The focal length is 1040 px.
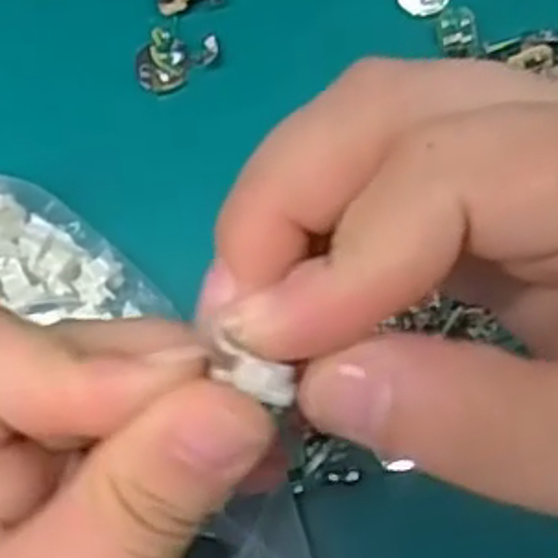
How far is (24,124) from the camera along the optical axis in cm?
29.1

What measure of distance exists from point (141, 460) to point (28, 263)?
4.90 inches

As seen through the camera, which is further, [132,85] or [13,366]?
[132,85]

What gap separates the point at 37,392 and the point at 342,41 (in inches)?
6.65

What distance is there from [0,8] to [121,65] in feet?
0.126

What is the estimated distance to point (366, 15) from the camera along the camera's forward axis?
299 mm

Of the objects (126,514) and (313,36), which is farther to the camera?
(313,36)

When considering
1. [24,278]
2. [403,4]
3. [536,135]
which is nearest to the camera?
[536,135]

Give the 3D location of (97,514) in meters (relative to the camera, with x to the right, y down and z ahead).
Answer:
(-0.028, 0.037, 0.160)

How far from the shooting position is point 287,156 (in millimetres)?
164

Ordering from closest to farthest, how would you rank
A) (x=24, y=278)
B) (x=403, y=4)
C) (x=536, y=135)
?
1. (x=536, y=135)
2. (x=24, y=278)
3. (x=403, y=4)

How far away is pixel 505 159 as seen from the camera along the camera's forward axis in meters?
0.148

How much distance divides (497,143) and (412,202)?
14 millimetres

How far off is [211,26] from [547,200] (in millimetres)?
171

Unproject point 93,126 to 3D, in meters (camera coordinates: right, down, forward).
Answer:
(-0.051, -0.041, 0.290)

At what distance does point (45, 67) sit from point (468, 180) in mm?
180

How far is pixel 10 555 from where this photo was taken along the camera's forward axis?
157 mm

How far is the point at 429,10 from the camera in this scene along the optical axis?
299 mm

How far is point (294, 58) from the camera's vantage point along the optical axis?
0.972 feet

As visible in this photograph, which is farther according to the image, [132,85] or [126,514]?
[132,85]

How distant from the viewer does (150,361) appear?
16.3 cm

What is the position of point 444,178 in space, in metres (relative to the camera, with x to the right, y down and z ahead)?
(0.023, -0.014, 0.149)

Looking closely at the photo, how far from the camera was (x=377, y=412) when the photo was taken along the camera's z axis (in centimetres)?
16.1
